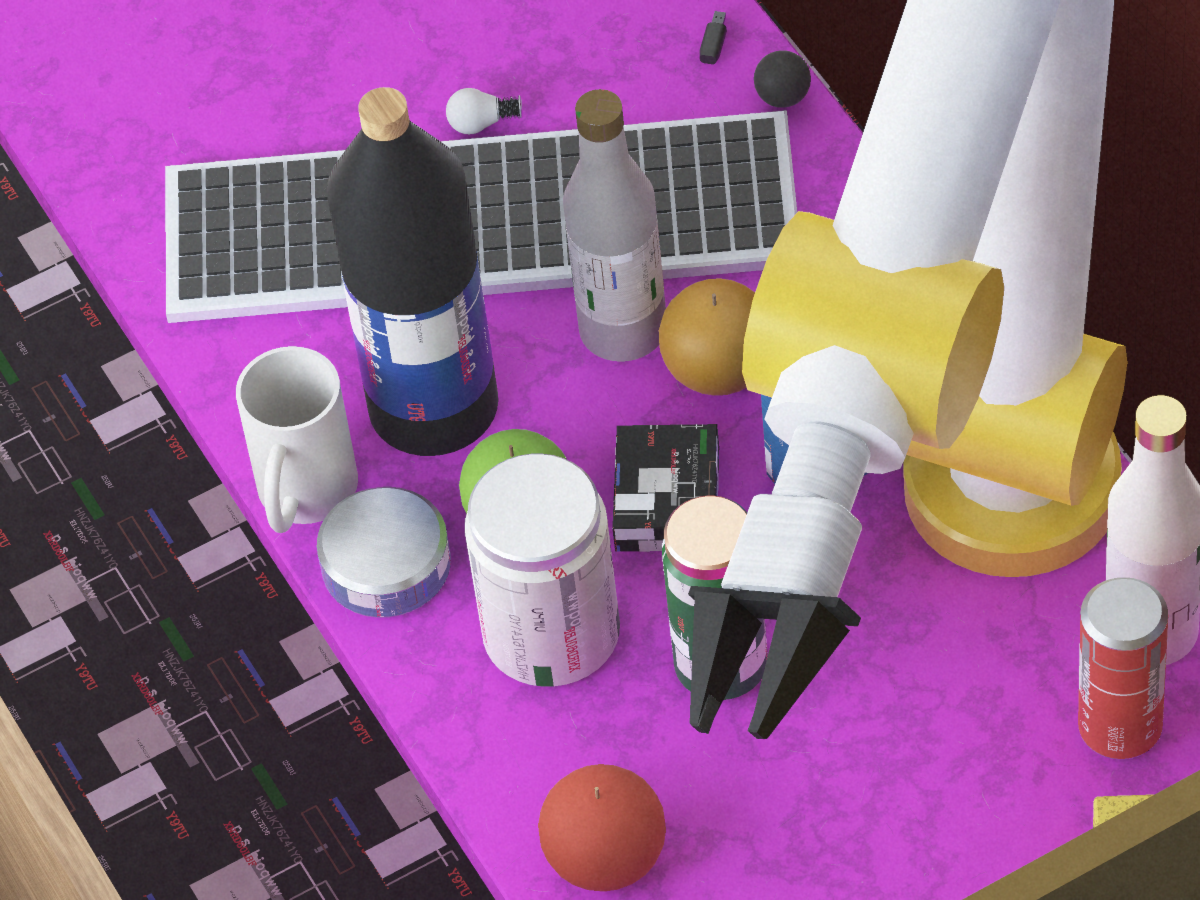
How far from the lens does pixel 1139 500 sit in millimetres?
2843

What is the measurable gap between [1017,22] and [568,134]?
70.4cm

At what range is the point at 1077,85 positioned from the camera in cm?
273.1

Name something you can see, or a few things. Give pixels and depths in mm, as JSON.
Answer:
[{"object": "plug", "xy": [713, 39], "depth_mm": 3284}]

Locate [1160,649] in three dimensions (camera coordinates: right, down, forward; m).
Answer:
(0.341, 0.121, 2.842)

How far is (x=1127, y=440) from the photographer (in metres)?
3.903

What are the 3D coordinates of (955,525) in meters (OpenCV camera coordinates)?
(0.228, 0.049, 3.000)

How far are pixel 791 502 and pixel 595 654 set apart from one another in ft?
1.406

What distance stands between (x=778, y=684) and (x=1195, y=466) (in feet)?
4.346

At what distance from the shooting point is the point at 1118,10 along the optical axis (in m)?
3.500

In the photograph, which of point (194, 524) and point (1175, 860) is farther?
point (194, 524)

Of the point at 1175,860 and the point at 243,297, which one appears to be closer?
the point at 1175,860

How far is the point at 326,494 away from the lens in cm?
306.0

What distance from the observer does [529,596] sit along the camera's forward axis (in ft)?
9.519

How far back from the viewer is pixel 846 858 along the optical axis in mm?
2903

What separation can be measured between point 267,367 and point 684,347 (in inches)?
10.79

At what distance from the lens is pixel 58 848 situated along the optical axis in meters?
2.779

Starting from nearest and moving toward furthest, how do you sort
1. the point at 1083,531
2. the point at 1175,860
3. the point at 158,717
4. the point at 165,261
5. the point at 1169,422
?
the point at 1175,860 < the point at 1169,422 < the point at 1083,531 < the point at 165,261 < the point at 158,717
